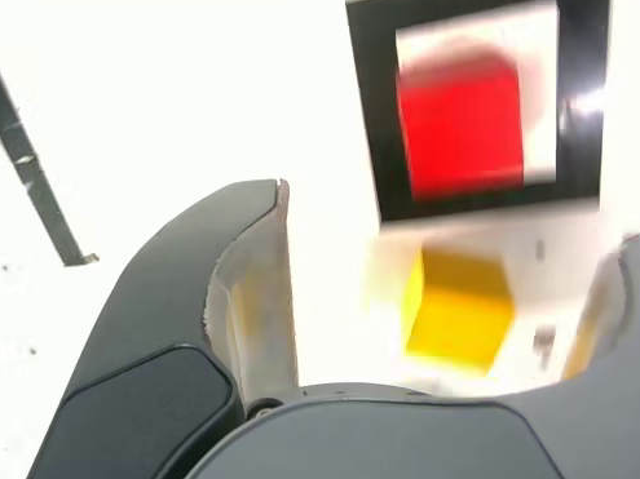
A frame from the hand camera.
The 3D distance between point x=12, y=386 and the red cube near x=460, y=128 comes to 357 mm.
Looking through the camera, the yellow cube near x=458, y=311 is about 230 mm away.
Point x=3, y=75 appears at a camera distance of 237 mm.
The 3D distance between point x=393, y=56 and the yellow cube near x=458, y=311 comes to 115 mm.
As far as I can tell, the red cube near x=460, y=128 is 185 mm from the camera.
Measured from the camera, point x=194, y=162 is 248 mm away.
